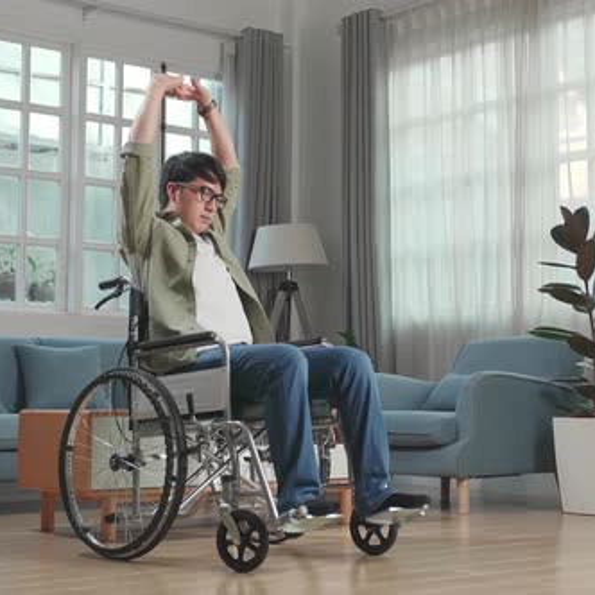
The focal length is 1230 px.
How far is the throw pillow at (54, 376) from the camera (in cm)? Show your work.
Edges: (19, 369), (102, 369)
Real size ≈ 35.3 cm
Size in the image = 102 − 19 = 83 px
Depth = focal length × real size ÷ size in the image = 1230 × 35.3 ÷ 83 = 523.1 cm
